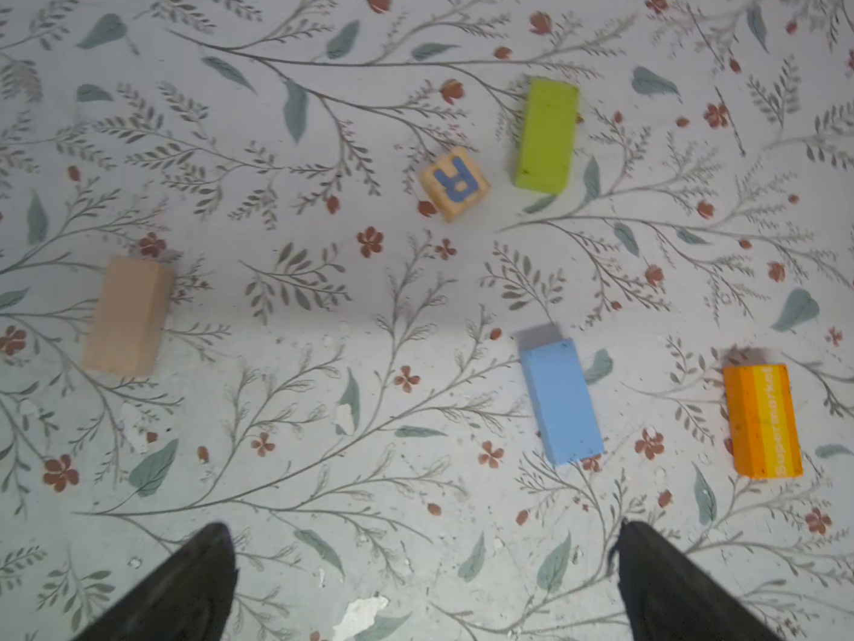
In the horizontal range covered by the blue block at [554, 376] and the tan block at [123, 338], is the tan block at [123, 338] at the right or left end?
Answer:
left
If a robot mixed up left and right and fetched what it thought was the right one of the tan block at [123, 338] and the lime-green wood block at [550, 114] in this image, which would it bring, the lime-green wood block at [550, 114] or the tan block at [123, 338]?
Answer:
the tan block
